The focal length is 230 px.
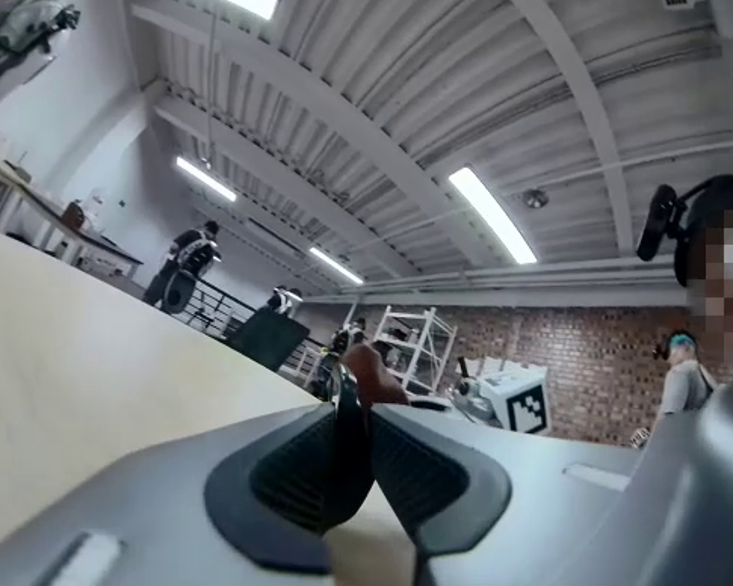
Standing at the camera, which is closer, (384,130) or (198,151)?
(384,130)

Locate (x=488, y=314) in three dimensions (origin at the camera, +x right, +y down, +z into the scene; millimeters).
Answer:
(1644, 292, 2877)

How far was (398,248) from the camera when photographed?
12.872 feet

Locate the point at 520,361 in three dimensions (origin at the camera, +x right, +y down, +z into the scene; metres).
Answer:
(1.710, 0.753, 2.225)

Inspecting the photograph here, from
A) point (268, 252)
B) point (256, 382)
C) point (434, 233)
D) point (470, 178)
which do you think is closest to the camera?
point (256, 382)

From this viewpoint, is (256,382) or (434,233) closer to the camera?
(256,382)

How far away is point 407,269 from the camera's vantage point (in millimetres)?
4153

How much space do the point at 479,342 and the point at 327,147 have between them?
310.1 cm

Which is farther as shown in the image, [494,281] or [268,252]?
[268,252]

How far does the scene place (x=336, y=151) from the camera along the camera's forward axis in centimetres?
248.7

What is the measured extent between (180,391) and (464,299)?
348.9 cm

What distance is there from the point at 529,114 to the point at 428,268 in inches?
115.11

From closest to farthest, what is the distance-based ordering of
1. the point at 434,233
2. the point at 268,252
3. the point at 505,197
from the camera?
the point at 505,197 < the point at 434,233 < the point at 268,252

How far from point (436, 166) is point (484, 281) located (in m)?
1.617

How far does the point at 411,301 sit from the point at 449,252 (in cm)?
116.4

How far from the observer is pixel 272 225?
4463 mm

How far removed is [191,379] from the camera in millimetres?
361

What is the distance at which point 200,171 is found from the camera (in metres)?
2.863

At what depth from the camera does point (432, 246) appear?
3463 mm

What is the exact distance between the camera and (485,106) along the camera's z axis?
4.663ft

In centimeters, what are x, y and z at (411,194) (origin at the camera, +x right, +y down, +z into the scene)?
(50.2, -107.7, 235.6)

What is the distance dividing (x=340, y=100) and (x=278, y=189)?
164.6 cm

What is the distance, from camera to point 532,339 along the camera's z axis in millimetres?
2254
